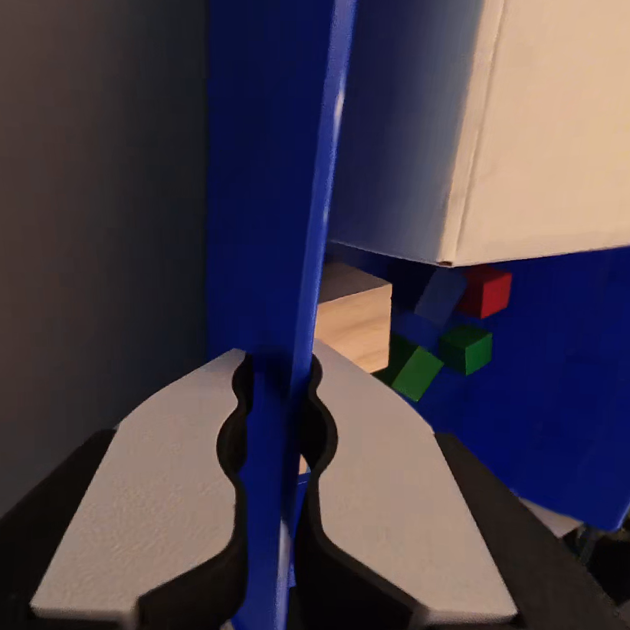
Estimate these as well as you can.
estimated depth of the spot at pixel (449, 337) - 26.7cm
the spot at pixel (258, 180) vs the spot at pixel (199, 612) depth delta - 6.2cm
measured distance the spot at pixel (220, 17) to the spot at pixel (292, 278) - 8.4cm
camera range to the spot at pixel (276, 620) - 14.3cm
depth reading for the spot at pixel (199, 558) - 6.3cm
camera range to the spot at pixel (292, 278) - 11.0cm
